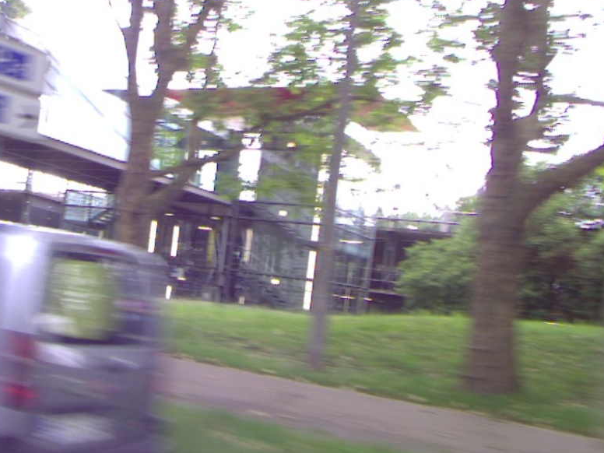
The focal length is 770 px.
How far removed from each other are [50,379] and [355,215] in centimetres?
3119

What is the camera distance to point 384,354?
52.1 ft

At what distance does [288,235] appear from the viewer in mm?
33530

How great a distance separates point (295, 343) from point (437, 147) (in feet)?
21.9

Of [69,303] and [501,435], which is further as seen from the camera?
[501,435]

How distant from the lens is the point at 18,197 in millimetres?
44968

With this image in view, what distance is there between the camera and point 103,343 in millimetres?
4442

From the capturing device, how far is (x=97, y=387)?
4473 millimetres

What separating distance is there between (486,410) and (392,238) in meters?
28.2

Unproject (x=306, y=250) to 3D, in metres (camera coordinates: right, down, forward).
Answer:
(0.08, 1.04, 34.79)

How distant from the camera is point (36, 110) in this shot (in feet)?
27.5

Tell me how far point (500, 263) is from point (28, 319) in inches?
395

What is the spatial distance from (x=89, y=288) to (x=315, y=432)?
4.09 meters

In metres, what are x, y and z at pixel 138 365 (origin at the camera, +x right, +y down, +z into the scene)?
(-1.08, 0.88, 4.95)

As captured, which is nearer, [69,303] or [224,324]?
[69,303]

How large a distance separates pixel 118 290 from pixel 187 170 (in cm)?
1289

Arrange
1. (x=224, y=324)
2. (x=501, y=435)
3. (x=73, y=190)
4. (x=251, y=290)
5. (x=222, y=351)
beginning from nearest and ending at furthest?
(x=501, y=435), (x=222, y=351), (x=224, y=324), (x=251, y=290), (x=73, y=190)

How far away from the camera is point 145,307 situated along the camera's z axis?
510 cm

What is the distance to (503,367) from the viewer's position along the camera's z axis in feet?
42.4

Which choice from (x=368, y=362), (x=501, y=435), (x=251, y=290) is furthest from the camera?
(x=251, y=290)

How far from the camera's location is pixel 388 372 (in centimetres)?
1499

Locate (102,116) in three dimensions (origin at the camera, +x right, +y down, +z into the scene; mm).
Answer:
(-6581, -3509, 24828)

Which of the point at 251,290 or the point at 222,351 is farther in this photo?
the point at 251,290
